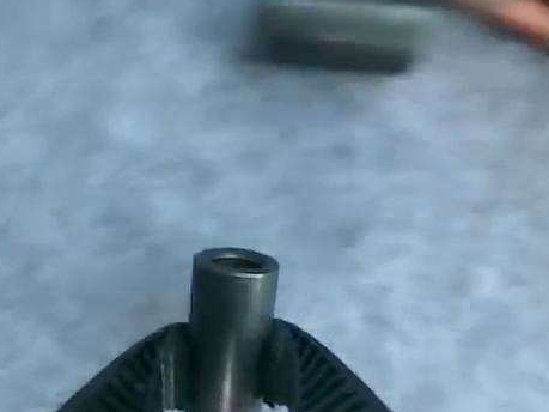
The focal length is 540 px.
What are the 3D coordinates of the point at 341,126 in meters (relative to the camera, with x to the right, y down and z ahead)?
(0.016, -0.019, 0.133)

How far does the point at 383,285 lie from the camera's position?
0.453ft

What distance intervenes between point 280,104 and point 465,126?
0.151 feet

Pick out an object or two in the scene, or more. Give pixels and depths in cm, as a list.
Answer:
- loose bolts (341, 35): 11.6 cm
- sleeve (235, 333): 11.1 cm

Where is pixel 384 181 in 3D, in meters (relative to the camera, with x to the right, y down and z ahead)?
(0.028, -0.006, 0.135)

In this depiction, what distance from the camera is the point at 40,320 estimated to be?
0.136 metres

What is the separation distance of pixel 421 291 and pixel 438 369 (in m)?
0.022

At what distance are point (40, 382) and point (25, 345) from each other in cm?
1.0

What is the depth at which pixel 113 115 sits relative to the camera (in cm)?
13.0

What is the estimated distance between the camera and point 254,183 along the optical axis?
134 mm

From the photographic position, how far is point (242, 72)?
0.426 ft

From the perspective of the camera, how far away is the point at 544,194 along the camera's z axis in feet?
0.448

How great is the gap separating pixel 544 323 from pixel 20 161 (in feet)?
0.455

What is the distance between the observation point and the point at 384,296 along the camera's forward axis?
13.9 cm

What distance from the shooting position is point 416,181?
135 mm

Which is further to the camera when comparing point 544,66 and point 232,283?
point 544,66

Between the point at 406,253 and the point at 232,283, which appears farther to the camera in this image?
the point at 406,253
